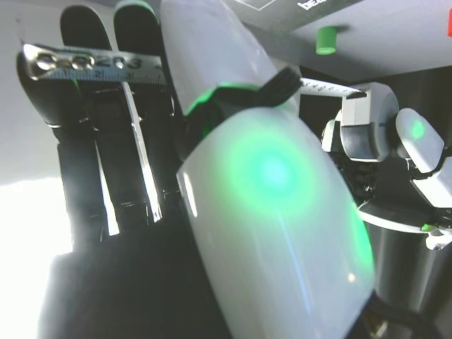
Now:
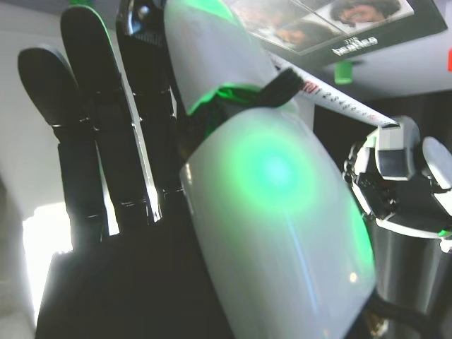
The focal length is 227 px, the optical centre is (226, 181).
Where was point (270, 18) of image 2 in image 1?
out of view
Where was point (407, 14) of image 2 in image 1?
out of view
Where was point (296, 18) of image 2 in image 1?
out of view
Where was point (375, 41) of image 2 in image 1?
out of view
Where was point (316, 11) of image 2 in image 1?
out of view
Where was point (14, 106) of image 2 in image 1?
out of view
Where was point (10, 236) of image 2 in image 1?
out of view
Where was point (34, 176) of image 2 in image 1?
out of view
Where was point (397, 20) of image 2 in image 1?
out of view
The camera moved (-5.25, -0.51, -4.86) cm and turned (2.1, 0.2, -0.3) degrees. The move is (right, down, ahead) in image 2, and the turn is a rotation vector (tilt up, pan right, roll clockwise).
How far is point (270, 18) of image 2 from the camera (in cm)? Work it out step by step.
Match in image 1: out of view, so can't triangulate
Estimated depth ≈ 19.1 cm
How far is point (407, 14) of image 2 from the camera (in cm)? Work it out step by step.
Match in image 1: out of view, so can't triangulate
Estimated depth ≈ 17.8 cm
